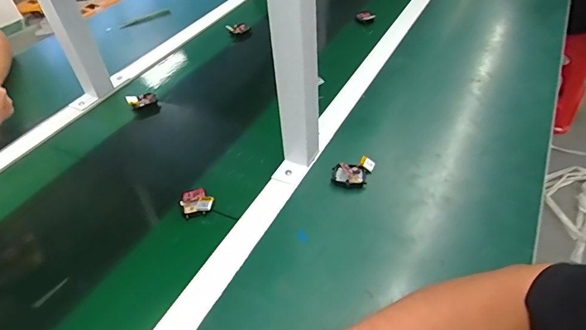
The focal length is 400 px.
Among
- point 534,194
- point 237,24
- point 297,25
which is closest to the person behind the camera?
point 297,25

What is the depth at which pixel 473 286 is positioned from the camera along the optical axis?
1.164 ft

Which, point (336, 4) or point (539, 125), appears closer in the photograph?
point (539, 125)

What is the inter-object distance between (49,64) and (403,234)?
0.89 meters

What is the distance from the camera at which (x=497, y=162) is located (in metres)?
0.55

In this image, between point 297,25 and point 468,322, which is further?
point 297,25

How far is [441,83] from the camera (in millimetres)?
687

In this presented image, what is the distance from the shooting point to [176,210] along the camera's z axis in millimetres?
527

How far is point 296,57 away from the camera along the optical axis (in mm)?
453

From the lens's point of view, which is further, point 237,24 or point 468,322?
point 237,24

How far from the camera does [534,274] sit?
0.35 metres

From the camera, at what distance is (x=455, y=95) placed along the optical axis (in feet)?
2.16

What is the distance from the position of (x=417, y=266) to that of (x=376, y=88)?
330 millimetres

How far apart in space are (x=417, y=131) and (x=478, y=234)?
7.26 inches

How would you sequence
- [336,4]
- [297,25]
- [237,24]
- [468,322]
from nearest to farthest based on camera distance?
[468,322] → [297,25] → [237,24] → [336,4]

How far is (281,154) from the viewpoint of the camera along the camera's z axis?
0.60 metres

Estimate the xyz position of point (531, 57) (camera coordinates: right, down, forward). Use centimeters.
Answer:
(46.0, -20.8, 76.2)

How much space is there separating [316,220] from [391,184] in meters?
0.13

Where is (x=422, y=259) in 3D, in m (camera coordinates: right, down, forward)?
(0.152, 0.112, 0.467)

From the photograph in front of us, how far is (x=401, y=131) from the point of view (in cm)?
61.6

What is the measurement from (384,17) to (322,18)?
20.7 cm

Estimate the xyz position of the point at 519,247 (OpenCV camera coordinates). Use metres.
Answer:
(0.271, 0.098, 0.473)

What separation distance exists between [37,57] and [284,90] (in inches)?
28.62
